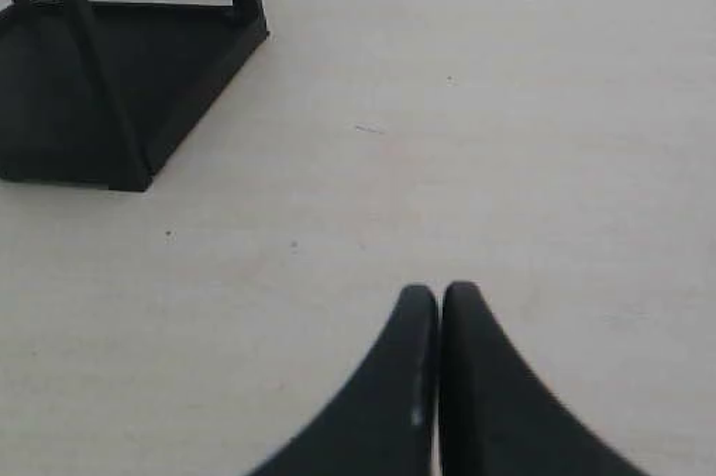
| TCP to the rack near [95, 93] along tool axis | 12 inches |
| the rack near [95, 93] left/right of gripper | left |
